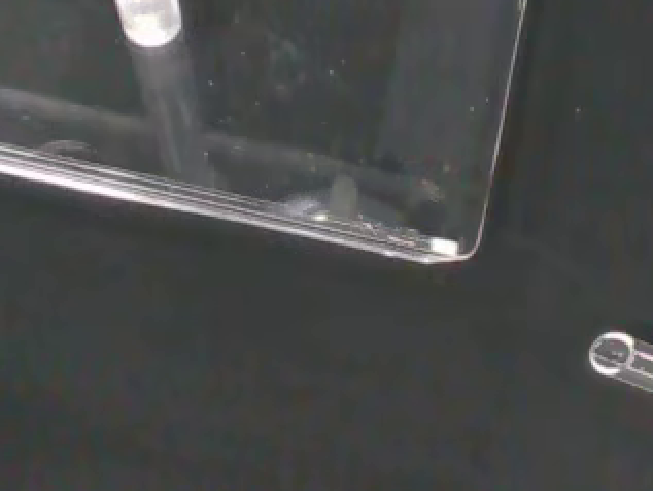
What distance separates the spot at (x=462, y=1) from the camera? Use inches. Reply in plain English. Roughly 13.9 inches from the viewpoint.
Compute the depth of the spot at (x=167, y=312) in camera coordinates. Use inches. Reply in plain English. Somewhere near 12.8 inches.
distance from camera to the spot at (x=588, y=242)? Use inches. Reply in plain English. Approximately 13.1 inches.
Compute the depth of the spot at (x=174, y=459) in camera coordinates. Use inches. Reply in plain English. Close to 12.4 inches.
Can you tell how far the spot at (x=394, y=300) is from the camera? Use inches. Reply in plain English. Maybe 12.9 inches.
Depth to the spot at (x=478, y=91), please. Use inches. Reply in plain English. That's 13.6 inches.
